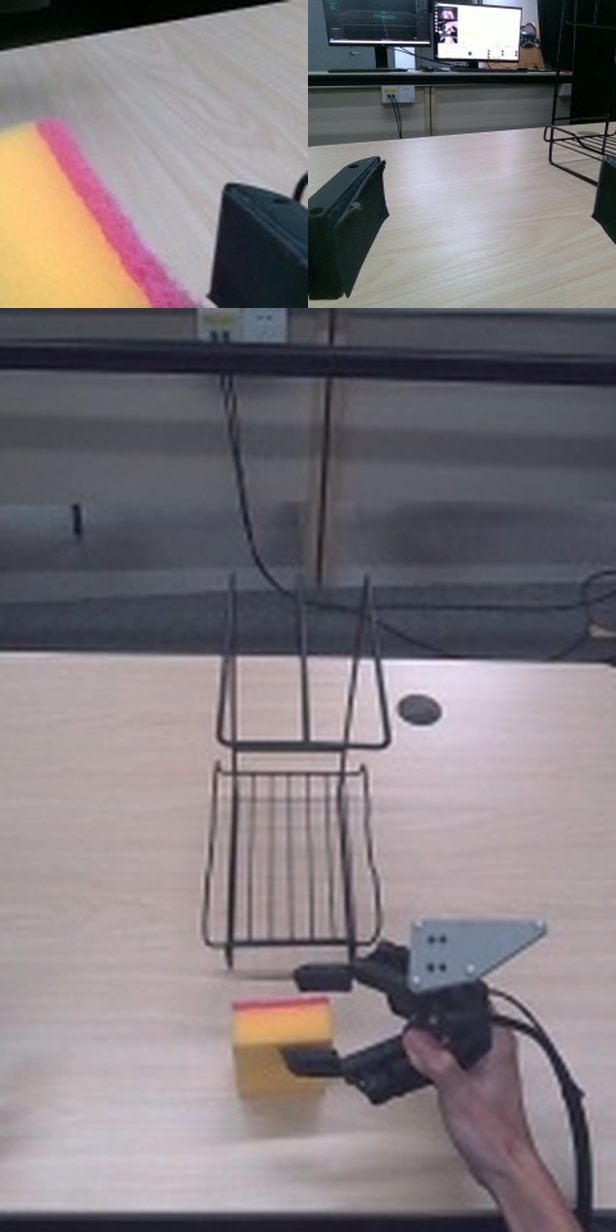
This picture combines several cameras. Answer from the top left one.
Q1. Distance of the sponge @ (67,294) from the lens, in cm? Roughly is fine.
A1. about 8 cm

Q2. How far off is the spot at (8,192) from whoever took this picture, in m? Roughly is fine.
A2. about 0.11 m

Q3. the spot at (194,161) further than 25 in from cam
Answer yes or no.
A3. no

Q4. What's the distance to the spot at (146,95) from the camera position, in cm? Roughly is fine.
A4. about 40 cm

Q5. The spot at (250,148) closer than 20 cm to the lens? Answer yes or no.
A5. no

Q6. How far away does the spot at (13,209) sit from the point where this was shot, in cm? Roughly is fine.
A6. about 10 cm

